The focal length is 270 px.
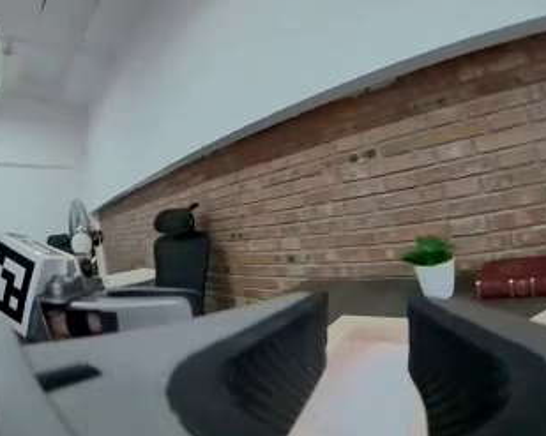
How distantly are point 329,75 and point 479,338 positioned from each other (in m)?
0.90

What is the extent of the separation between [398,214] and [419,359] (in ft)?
2.64

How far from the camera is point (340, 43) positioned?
746mm

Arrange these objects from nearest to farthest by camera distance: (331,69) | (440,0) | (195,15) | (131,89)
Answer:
(440,0), (331,69), (195,15), (131,89)

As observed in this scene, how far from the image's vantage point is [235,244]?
1.49 m

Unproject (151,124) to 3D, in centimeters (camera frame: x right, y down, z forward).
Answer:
(-89.5, -62.1, 189.1)

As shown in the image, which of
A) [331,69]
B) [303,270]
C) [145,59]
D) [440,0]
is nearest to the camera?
[440,0]

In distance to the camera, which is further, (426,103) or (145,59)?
(145,59)

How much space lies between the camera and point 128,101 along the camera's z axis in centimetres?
232.8

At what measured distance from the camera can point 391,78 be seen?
0.76m

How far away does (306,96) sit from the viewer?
34.24 inches

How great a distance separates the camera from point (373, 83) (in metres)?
0.76

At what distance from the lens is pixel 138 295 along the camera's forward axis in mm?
239

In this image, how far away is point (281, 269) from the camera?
1.26 meters

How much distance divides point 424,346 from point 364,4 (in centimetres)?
95.5

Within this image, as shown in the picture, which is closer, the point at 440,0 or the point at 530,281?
the point at 530,281

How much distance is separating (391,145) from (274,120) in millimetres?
498

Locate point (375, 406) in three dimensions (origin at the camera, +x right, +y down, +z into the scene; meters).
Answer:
(0.122, 0.277, 0.335)

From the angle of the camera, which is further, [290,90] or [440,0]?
[290,90]

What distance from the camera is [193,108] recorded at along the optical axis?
142.8cm

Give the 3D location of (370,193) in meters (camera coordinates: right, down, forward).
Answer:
(0.331, -0.081, 0.884)

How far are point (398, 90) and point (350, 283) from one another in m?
0.71

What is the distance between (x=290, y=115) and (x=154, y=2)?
2127 millimetres
